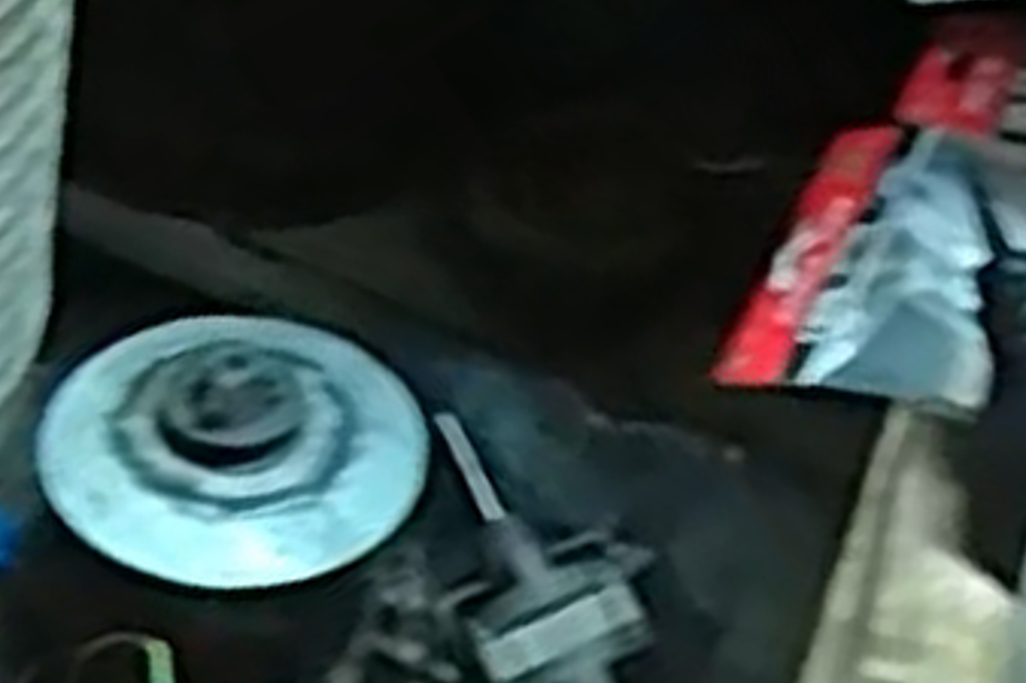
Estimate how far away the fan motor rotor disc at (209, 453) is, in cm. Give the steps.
Edge pixels: (33, 453), (432, 453)
True size: about 16.4 cm
Apparent size = 432 - 33 = 399 px
Focal length: about 2270 px
Distance from the camera = focal length * true size / apparent size = 2270 * 16.4 / 399 = 93.3 cm
